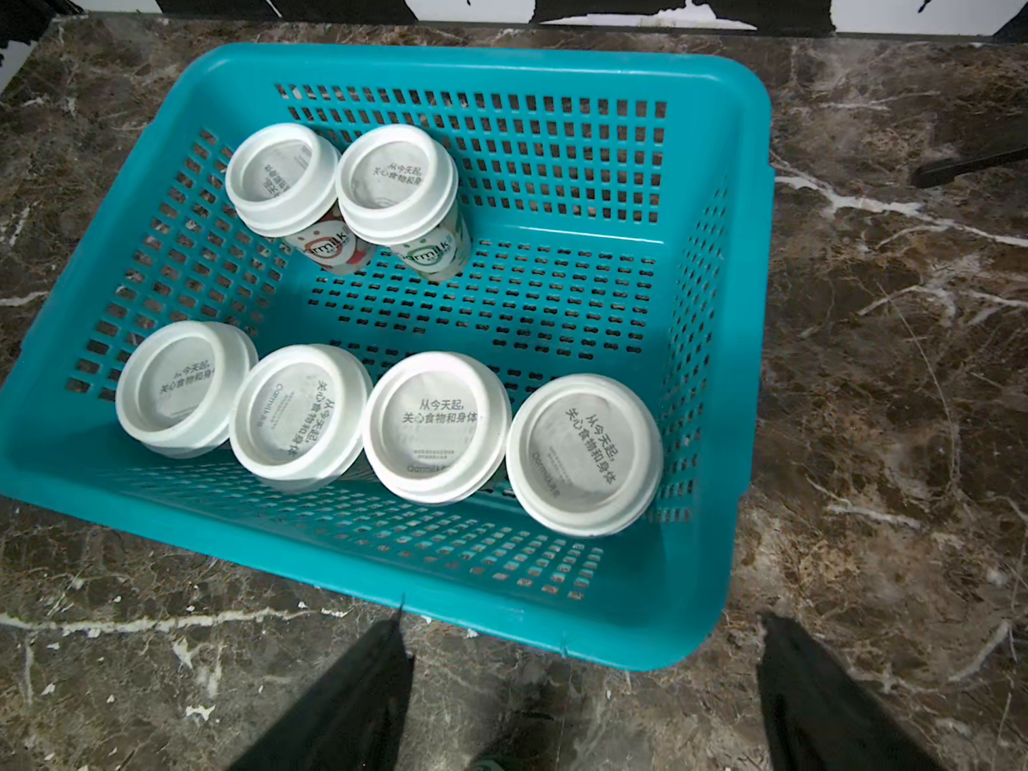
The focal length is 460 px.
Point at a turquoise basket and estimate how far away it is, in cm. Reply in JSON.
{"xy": [482, 64], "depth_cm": 25.4}
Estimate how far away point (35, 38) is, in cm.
53.0
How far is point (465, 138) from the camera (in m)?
0.291
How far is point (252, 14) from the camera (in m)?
0.499
